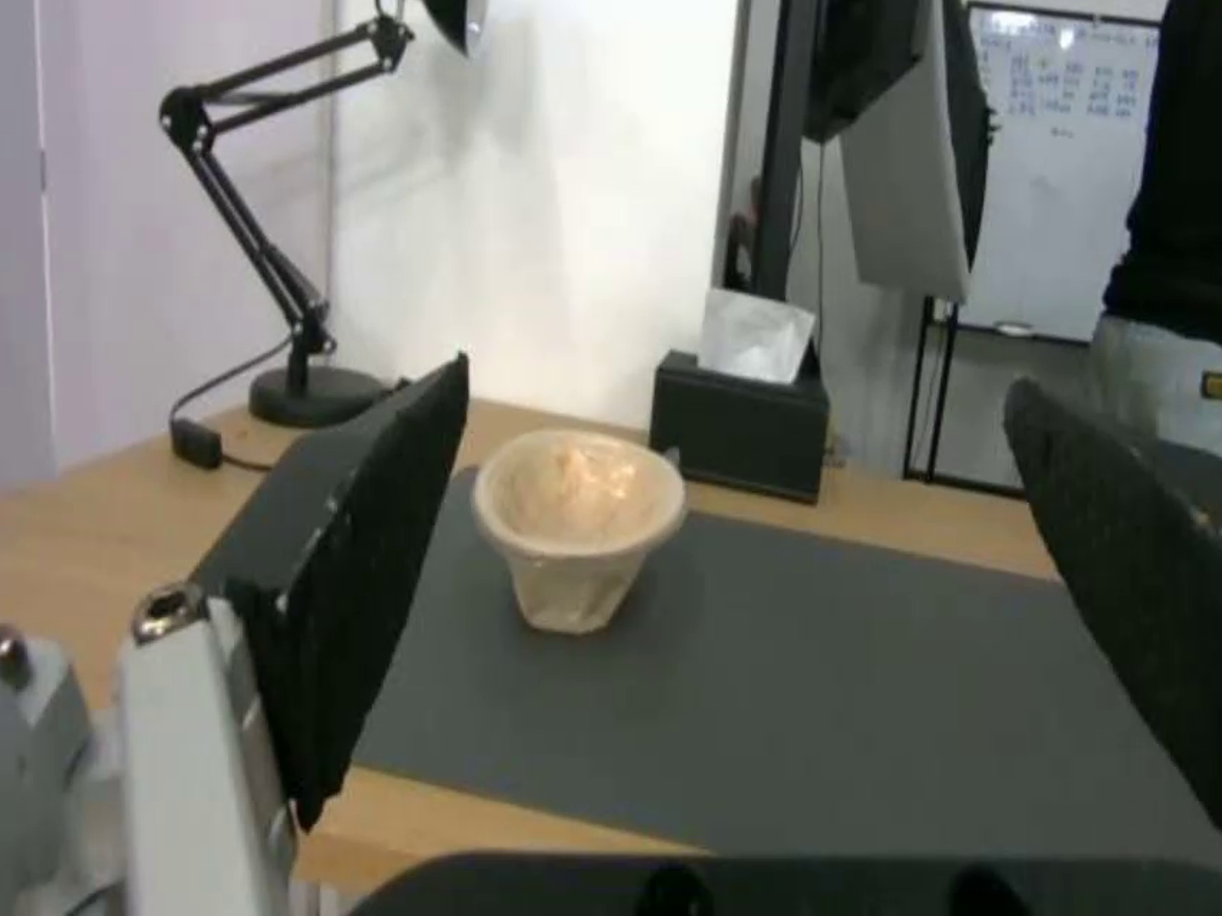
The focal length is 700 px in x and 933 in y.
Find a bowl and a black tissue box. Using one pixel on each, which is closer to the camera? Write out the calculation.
Bowl: pixel (575, 508), depth ≈ 57.5 cm
Black tissue box: pixel (751, 437), depth ≈ 77.8 cm
Compare the depths: 57.5 < 77.8
Closer to the camera: bowl
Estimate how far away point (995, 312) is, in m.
2.69
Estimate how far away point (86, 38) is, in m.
0.95
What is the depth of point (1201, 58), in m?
1.08
